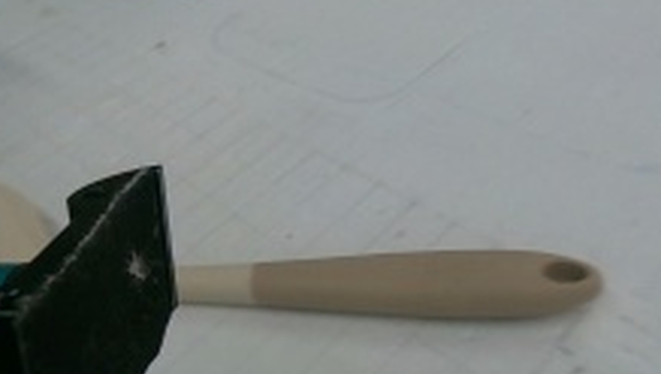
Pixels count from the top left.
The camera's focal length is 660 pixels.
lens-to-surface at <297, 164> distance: 29 cm
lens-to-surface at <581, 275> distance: 20 cm
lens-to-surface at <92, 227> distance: 8 cm
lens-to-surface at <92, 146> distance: 34 cm
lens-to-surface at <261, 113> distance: 33 cm
